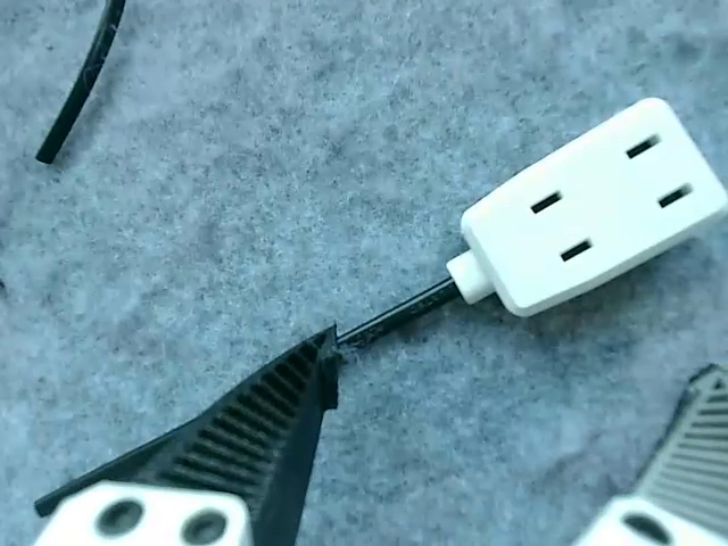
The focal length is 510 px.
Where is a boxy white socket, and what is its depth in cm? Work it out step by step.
Location: (592, 222)
Edges: (543, 159), (614, 277)
Span in pixels = sqrt((614 - 543)^2 + (277 - 159)^2) = 138 px
Actual span ≈ 2.9 cm
Distance from the camera = focal length * actual span / span in pixels = 510 * 2.9 / 138 = 10.7 cm
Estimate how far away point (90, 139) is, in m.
0.147
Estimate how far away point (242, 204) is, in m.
0.139
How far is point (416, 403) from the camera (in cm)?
13.0
